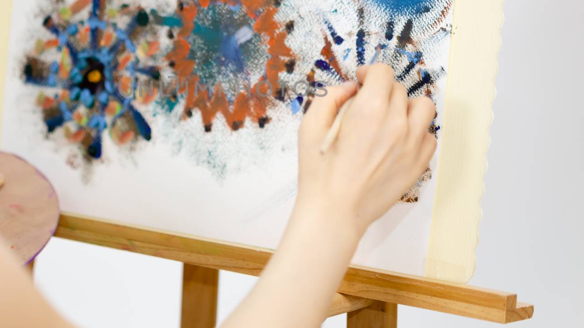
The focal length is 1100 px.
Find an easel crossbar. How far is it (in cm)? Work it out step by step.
Position in the image: (258, 258)
Opposite edges: (59, 225), (530, 312)
Size in the image = √((530 - 59)² + (312 - 225)²) = 479 px
Real size ≈ 45.0 cm
Distance = focal length × real size / size in the image = 1100 × 45.0 / 479 = 103.3 cm
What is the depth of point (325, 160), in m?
0.860
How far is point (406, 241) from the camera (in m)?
1.030
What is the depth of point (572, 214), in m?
1.306
